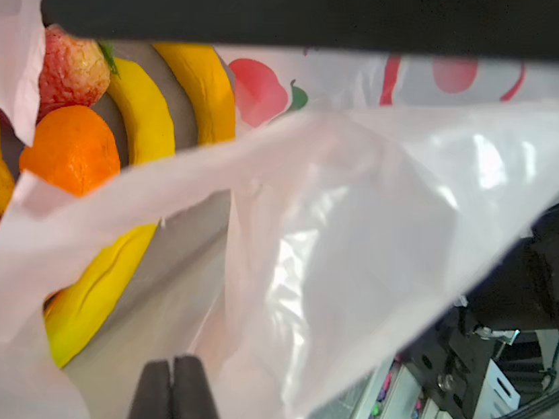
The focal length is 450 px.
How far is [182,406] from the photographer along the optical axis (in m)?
0.081

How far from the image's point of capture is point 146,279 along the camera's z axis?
0.899 ft

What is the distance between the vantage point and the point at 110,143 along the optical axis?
235mm

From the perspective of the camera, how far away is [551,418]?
47.3 cm

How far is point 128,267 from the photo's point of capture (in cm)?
24.2

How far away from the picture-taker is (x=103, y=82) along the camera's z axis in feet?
0.789

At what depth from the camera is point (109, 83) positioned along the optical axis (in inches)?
10.34

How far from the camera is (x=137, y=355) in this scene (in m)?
0.260

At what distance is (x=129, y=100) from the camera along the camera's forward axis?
0.262 metres
